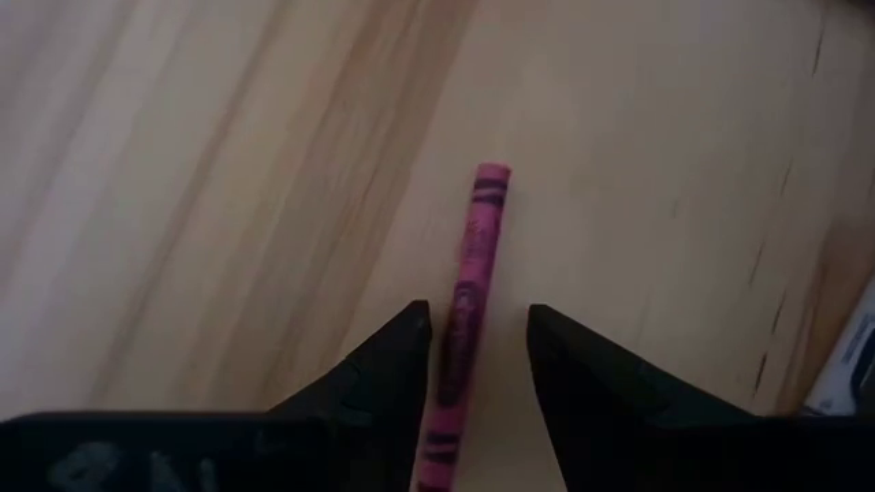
- gripper to the pink crayon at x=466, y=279 move?? left right up down fwd back
- left by 0.4 centimetres, up by 1.3 centimetres, back by 0.0 centimetres
